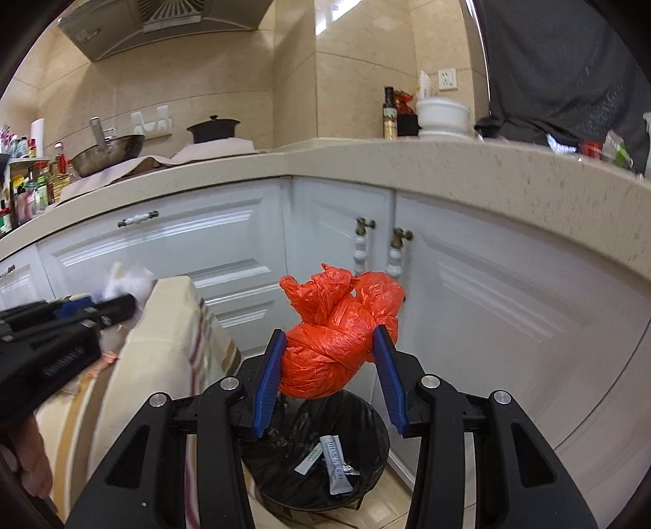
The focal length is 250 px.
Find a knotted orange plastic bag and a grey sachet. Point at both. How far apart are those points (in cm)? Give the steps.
Knotted orange plastic bag: pixel (337, 330), depth: about 12.3 cm
Grey sachet: pixel (337, 464), depth: about 37.2 cm
Gap across the image: about 33.3 cm
Depth gap = 37.2 - 12.3 = 24.9 cm
Straight-line distance = sqrt(gap across the image^2 + depth gap^2) = sqrt(33.3^2 + 24.9^2) = 41.6 cm
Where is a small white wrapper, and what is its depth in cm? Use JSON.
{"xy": [309, 462], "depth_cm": 38.0}
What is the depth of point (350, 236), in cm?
44.4
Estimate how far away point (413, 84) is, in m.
0.745
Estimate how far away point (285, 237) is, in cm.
70.5
